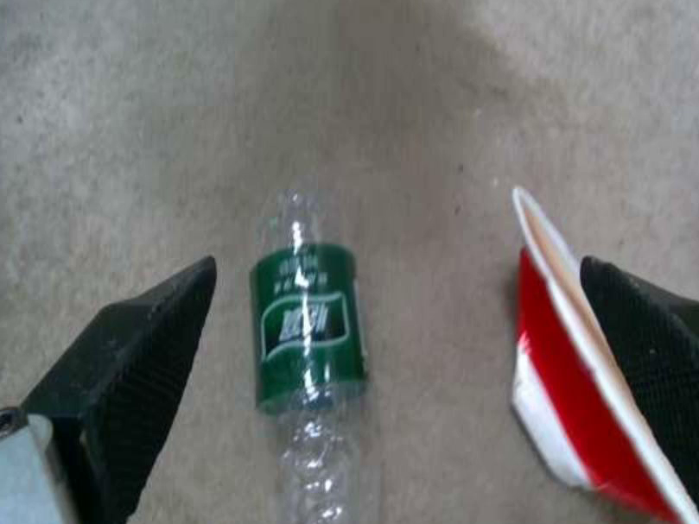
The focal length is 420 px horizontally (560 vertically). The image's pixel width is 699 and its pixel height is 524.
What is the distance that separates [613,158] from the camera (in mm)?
315

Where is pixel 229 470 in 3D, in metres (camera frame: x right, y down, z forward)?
(-0.062, 0.080, 0.219)

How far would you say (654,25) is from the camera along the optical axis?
14.73 inches

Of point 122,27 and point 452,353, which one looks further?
point 122,27

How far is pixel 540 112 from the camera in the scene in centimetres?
32.5

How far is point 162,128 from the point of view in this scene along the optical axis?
0.292 metres

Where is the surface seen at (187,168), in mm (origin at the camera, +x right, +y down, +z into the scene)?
(-107, -47, 281)

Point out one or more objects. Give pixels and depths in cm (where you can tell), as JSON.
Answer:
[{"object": "clear green-labelled bottle", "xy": [308, 329]}, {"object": "crushed red-and-white paper cup", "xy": [562, 374], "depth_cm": 23.7}]

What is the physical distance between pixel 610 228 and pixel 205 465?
28.5cm

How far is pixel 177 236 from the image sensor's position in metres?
0.263

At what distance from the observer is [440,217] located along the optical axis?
0.934 feet

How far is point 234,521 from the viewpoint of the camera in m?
0.211

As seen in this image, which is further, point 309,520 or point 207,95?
point 207,95

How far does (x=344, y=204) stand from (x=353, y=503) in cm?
13.8

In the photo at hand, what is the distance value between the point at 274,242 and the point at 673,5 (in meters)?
0.420

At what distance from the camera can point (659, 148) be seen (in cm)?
32.2

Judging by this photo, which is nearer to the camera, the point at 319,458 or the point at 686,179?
the point at 319,458

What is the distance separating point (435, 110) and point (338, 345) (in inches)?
6.89
